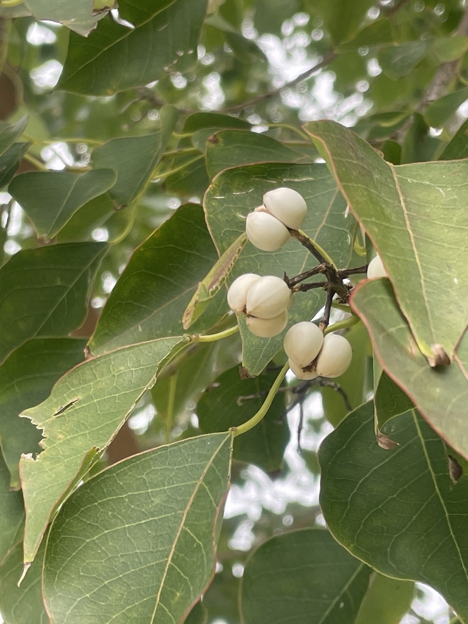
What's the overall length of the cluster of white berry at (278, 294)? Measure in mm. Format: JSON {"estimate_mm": 32}
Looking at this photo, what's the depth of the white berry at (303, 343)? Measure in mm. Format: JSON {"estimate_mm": 166}
